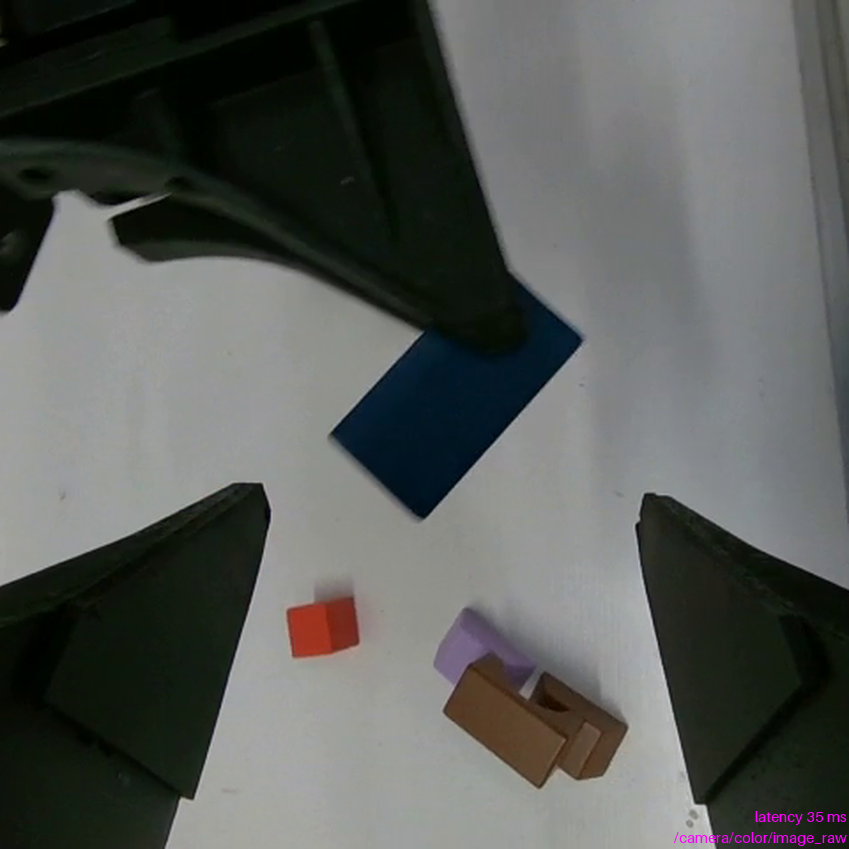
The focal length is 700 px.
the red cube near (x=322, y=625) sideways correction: left 3.3 inches
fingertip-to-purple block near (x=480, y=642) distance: 9.5 inches
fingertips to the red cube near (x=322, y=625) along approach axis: 3.4 inches
